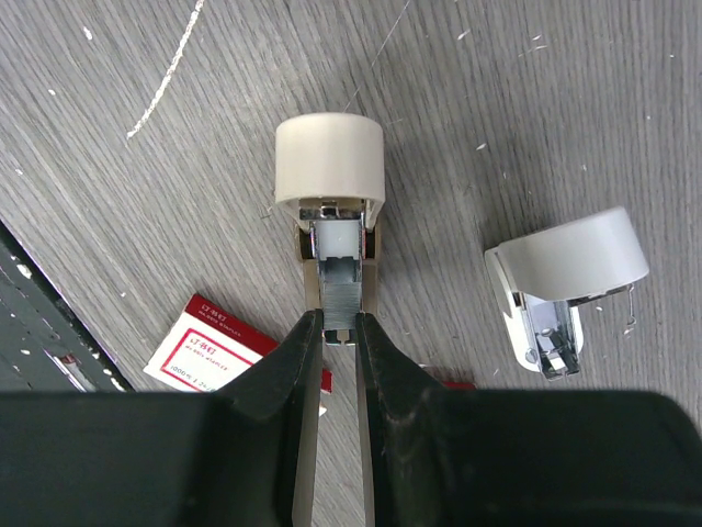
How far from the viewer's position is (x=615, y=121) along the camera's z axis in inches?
5.51

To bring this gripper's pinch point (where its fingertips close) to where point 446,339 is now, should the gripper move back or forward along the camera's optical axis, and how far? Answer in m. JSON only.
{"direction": "forward", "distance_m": 0.033}

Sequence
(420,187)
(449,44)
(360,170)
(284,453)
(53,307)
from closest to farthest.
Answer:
(284,453)
(360,170)
(449,44)
(420,187)
(53,307)

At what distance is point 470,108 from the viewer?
0.14 m

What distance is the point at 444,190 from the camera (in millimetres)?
152

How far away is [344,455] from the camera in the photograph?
217 mm

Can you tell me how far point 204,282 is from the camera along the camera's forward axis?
6.71 inches

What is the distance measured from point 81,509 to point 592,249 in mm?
92

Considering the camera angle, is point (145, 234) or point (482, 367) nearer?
point (145, 234)

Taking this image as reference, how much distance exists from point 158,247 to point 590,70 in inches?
6.29

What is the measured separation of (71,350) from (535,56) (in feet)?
0.70

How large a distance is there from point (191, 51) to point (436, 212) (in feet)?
0.31

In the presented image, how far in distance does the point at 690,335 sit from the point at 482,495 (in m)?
0.20

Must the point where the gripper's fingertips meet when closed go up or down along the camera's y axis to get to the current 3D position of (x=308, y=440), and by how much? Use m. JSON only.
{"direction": "down", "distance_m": 0.019}

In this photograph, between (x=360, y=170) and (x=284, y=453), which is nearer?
(x=284, y=453)

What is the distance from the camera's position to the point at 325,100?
13.8 cm

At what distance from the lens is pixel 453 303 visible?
0.17m

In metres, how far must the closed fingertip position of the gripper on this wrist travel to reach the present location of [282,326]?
0.04

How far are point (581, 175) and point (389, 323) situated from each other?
8.9 centimetres

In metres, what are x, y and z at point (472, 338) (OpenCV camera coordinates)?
(0.054, 0.030, 0.182)

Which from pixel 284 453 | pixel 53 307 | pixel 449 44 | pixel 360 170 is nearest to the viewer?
pixel 284 453

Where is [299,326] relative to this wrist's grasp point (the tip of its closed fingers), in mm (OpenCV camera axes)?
(-11, -1, -24)

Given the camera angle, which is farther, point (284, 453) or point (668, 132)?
point (668, 132)

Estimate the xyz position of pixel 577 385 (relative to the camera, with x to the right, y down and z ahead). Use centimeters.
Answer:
(10.5, 5.3, 19.4)

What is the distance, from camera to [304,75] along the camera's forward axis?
135mm

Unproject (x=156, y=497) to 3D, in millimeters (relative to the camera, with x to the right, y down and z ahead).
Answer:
(-13, 16, 30)

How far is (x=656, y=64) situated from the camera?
132mm
